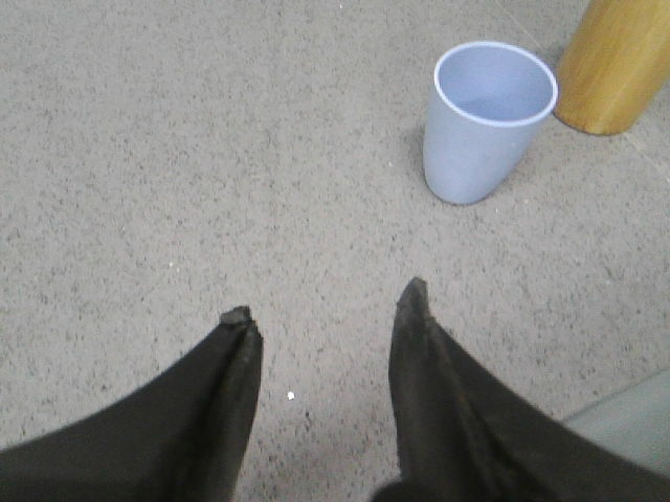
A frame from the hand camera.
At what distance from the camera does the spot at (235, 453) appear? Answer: Approx. 9.8 centimetres
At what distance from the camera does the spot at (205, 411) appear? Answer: Approx. 7.7 centimetres
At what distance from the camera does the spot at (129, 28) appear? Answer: Approx. 51.5 centimetres
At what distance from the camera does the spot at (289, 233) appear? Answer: Approx. 38.8 centimetres
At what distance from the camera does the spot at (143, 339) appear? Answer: Approx. 34.2 centimetres
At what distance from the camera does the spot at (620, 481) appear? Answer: Approx. 6.1 centimetres
